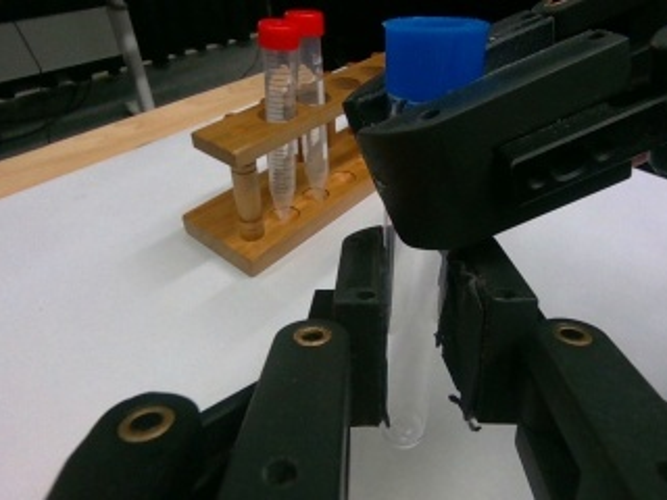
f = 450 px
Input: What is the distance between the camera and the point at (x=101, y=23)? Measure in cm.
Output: Around 152 cm
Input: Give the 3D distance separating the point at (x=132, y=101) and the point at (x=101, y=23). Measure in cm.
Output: Around 38 cm
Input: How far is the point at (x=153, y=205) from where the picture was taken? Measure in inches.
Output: Around 13 in
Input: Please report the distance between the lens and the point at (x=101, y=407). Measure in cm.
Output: Around 22 cm
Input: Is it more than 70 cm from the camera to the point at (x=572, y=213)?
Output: No
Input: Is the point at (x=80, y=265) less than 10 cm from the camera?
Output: No
